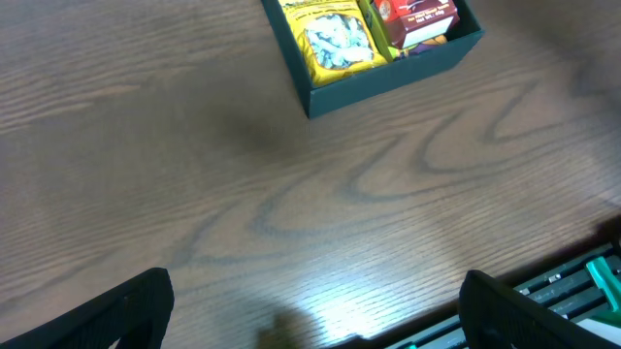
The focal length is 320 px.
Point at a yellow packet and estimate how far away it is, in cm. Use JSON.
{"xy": [326, 20], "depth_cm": 37.4}
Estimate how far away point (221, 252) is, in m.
0.357
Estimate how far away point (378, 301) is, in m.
0.351
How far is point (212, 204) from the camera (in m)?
0.367
